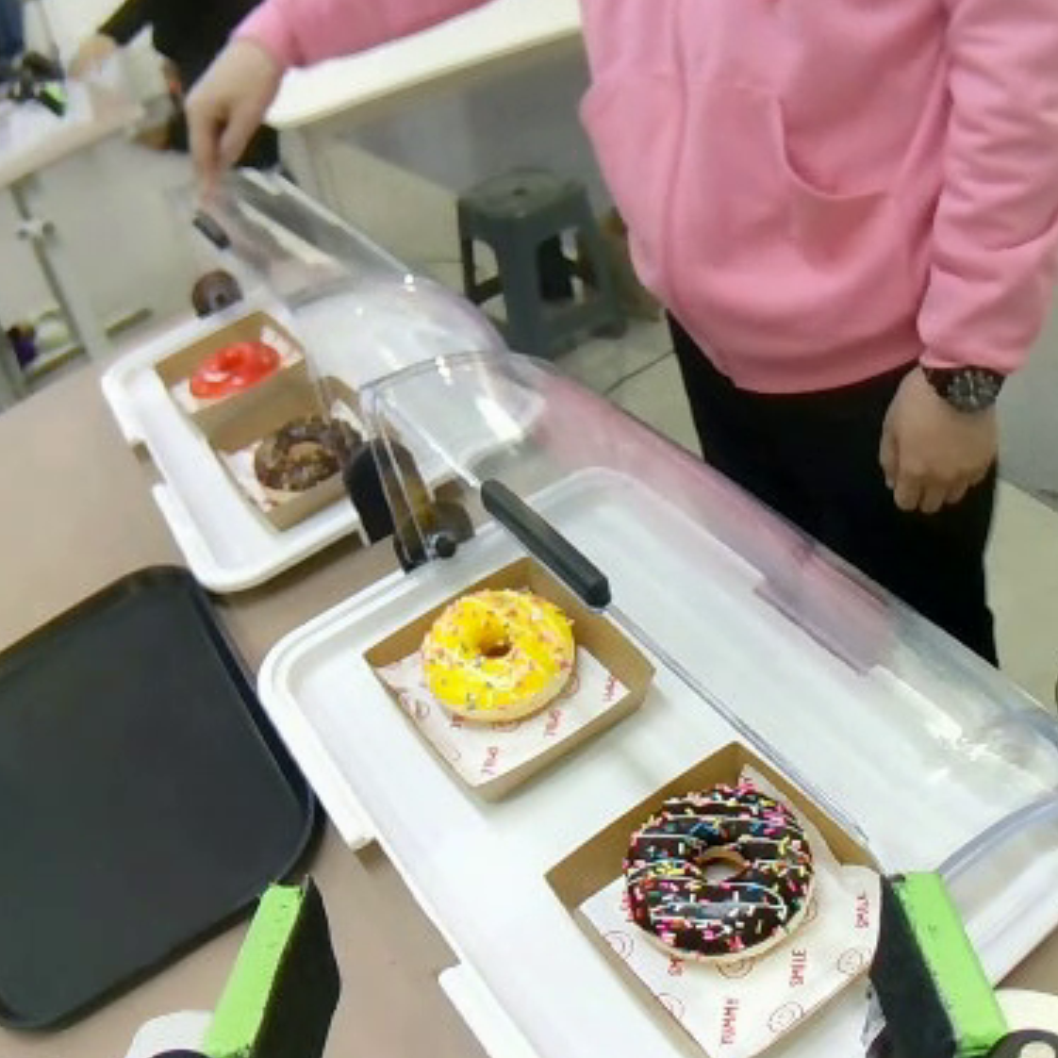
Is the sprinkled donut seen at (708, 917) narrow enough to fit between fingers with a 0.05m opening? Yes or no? No.
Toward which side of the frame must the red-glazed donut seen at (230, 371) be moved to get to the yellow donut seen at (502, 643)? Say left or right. Right.
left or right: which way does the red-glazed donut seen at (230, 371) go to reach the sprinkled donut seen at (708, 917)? Right.
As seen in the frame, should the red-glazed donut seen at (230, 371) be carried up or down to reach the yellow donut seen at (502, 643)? Down.
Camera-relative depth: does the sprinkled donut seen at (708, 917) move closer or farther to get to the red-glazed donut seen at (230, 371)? Farther.
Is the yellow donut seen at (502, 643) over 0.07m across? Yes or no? Yes.
